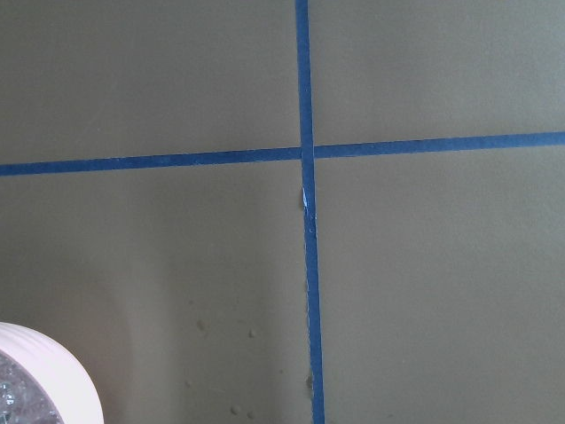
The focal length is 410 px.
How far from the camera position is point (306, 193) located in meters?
0.34

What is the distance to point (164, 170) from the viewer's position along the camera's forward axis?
348 millimetres

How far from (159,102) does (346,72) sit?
15.8 centimetres

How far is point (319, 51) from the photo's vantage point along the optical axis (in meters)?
0.33

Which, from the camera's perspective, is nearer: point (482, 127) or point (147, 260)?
point (482, 127)

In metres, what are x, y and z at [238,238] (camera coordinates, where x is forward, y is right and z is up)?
(0.345, -0.037, -0.022)

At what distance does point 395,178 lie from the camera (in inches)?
13.09

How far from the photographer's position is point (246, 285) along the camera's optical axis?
34.6 centimetres

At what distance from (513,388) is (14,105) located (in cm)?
48.5

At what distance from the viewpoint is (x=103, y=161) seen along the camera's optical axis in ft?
1.16

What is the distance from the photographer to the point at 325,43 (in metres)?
0.33

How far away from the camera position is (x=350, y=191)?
336 mm

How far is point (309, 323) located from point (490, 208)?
17.4cm

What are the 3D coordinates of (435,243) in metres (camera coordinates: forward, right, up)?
(0.332, 0.124, -0.026)

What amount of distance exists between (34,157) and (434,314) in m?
0.36

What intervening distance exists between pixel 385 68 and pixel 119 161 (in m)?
0.23

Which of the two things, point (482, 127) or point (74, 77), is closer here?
point (482, 127)

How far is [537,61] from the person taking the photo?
32.0cm

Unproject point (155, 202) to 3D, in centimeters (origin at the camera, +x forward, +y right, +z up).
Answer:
(35.0, -10.8, 0.8)

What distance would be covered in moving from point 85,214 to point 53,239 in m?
0.04

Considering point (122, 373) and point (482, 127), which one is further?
point (122, 373)
